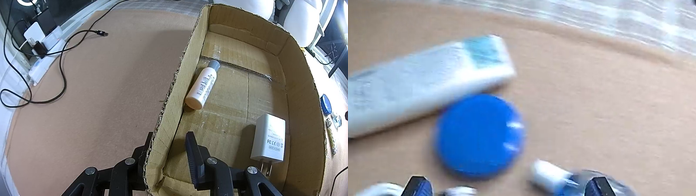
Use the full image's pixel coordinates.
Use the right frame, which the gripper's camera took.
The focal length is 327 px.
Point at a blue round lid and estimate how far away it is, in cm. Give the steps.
Location: (480, 134)
Edges: (437, 156), (521, 118)
Size in pixels = √((521 − 437)² + (156 − 118)²) = 92 px
Actual size ≈ 5.3 cm
Depth = focal length × actual size / size in pixels = 327 × 5.3 / 92 = 18.8 cm
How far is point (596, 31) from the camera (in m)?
0.23
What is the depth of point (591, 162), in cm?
18.0
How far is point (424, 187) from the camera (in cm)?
10.7
